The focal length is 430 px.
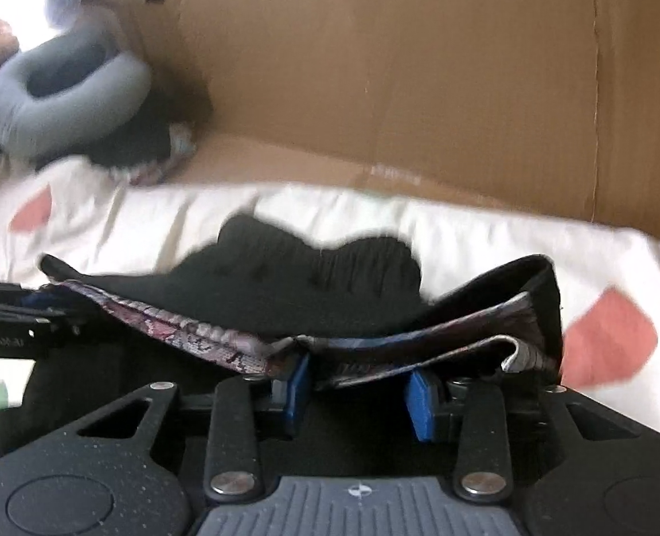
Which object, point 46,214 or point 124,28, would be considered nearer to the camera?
point 46,214

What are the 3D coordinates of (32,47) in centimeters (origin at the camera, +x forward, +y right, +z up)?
(54.8, -54.2, 38.5)

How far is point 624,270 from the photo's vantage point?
21.9 centimetres

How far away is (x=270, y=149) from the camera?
1.677 feet

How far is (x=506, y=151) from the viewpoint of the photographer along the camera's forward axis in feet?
0.965

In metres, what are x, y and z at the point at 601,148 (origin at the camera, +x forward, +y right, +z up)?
(0.231, 0.176, 0.079)

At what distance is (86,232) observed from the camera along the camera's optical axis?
0.433 metres

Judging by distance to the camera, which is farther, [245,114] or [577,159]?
[245,114]

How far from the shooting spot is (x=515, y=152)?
28.8 cm

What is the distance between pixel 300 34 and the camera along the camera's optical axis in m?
0.373

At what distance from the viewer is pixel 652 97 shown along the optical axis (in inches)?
6.99

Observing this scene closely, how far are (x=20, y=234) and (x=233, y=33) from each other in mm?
354

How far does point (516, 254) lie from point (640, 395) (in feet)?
0.409

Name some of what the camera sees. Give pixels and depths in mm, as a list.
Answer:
- grey pillow (63,100): 478 mm

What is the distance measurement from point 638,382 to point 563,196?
158 mm

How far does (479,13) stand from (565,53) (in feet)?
0.215

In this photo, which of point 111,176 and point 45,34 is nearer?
point 111,176

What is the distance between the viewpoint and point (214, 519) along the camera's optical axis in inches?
2.01
